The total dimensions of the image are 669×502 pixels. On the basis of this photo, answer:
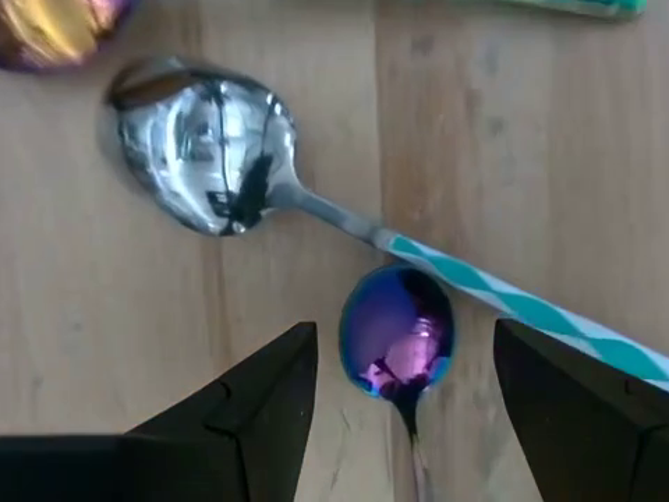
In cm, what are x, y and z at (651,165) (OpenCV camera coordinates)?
(9.5, -2.6, 12.9)

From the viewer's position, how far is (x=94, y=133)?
0.392 feet

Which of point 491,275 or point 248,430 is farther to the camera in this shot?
point 491,275

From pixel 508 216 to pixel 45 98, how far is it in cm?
12.7

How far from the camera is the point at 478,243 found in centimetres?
12.8

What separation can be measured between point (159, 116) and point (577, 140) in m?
0.114

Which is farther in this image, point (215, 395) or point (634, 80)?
point (634, 80)

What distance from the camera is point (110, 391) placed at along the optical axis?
0.415 feet

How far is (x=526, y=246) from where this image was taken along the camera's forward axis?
0.130 m

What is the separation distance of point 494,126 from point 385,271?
52 millimetres

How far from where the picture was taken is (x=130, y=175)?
11.4 centimetres

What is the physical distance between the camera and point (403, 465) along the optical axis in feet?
0.441

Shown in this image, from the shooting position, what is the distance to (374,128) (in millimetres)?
123

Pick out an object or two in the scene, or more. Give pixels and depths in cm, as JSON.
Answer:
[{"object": "chrome spoon", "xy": [212, 151], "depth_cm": 11.3}, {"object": "iridescent purple spoon", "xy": [393, 332], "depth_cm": 11.3}]

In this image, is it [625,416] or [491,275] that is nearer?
[625,416]

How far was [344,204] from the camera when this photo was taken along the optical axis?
0.410 ft

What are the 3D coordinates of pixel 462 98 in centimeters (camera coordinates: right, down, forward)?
(3.6, -4.2, 12.4)

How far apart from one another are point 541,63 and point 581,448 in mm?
103
